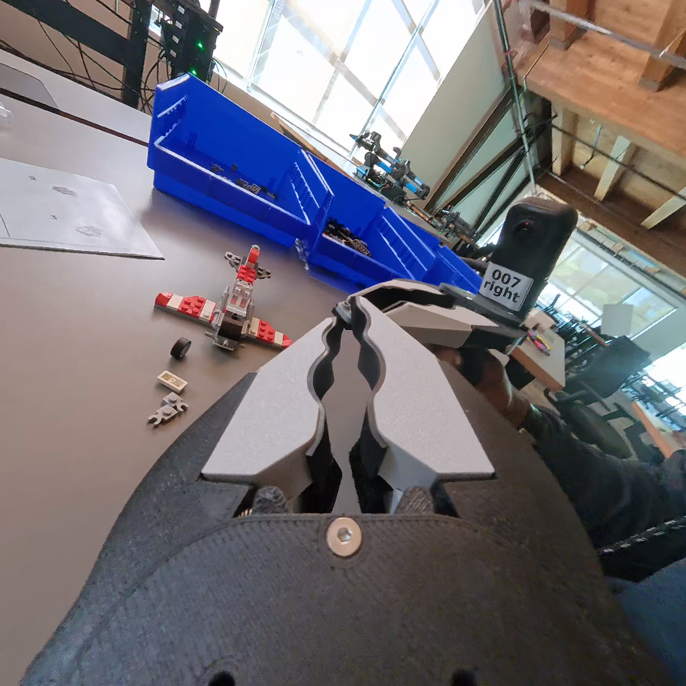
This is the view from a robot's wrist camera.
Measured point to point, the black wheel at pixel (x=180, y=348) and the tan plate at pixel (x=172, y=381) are 2.4cm apart.
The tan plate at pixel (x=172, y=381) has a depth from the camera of 18.2cm.
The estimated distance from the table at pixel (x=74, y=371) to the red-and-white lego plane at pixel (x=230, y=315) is 10.0cm.
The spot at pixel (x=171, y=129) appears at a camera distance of 38.9cm.
